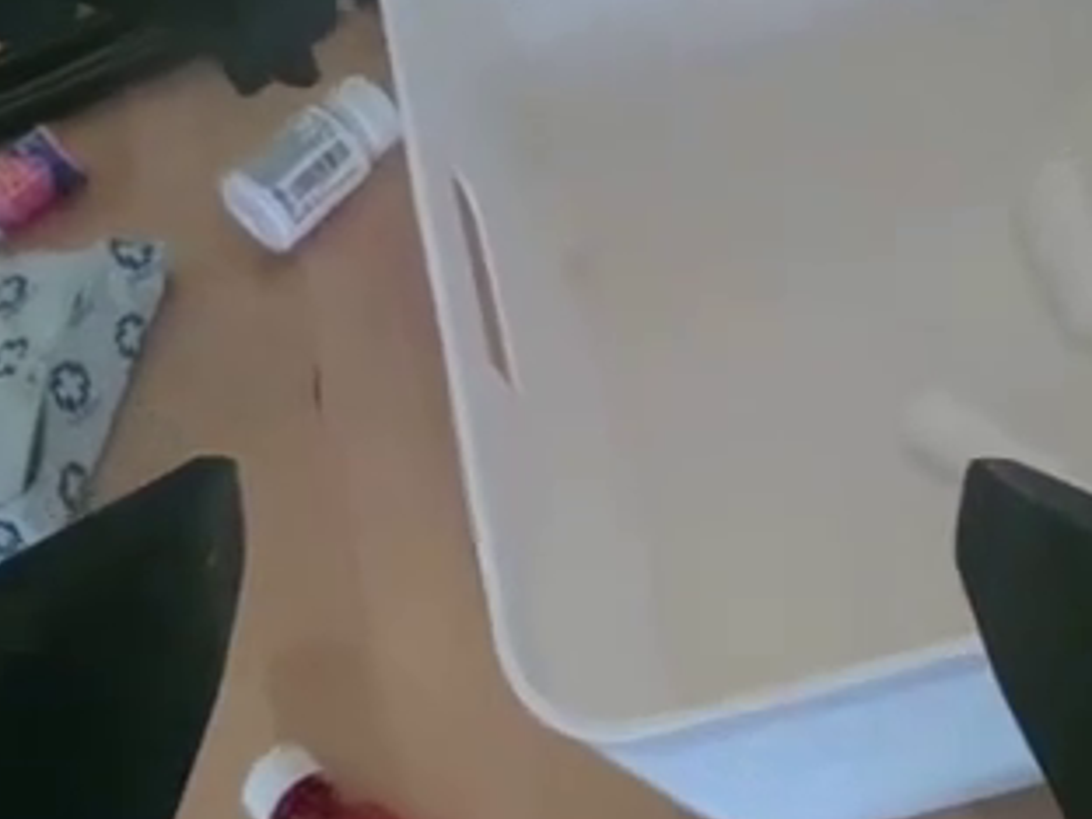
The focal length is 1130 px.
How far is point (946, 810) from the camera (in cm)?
36.5
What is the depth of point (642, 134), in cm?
50.5
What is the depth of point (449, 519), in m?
0.484
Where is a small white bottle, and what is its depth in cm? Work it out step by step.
Location: (281, 190)
Edges: (284, 127), (345, 195)
Span in the image = √((345 - 284)² + (195 - 127)²) = 91 px
Real span ≈ 4.8 cm
Distance = focal length × real span / span in the image = 1130 × 4.8 / 91 = 59.6 cm
